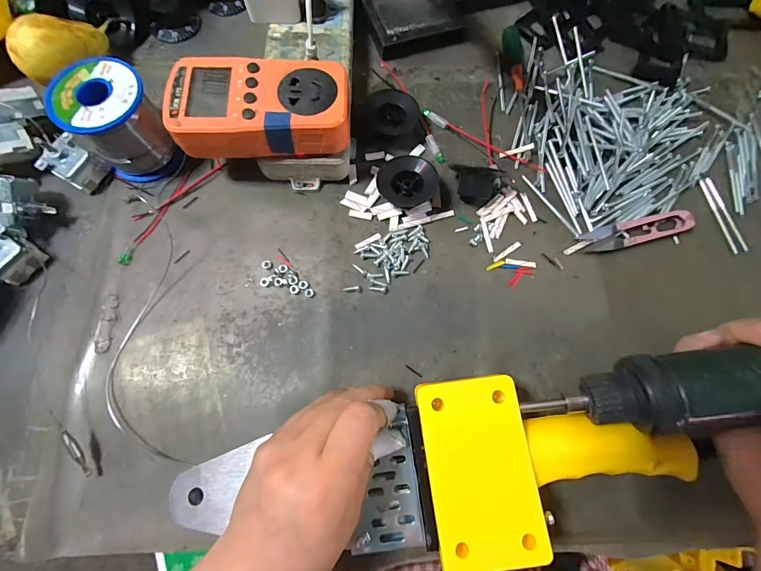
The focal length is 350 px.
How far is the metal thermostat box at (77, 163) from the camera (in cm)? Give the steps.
Edge pixels: (43, 147), (104, 181)
Real size ≈ 5.7 cm
Apparent size = √((104 − 43)² + (181 − 147)²) = 70 px
Depth = focal length × real size / apparent size = 350 × 5.7 / 70 = 28.5 cm
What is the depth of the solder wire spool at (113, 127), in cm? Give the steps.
Edge pixels: (76, 62), (143, 183)
Real size ≈ 11.0 cm
Apparent size = √((143 − 76)² + (183 − 62)²) = 138 px
Depth = focal length × real size / apparent size = 350 × 11.0 / 138 = 27.9 cm
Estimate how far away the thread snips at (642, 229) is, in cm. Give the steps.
Edge pixels: (577, 248), (695, 219)
Real size ≈ 10.3 cm
Apparent size = √((695 − 577)² + (248 − 219)²) = 122 px
Depth = focal length × real size / apparent size = 350 × 10.3 / 122 = 29.5 cm
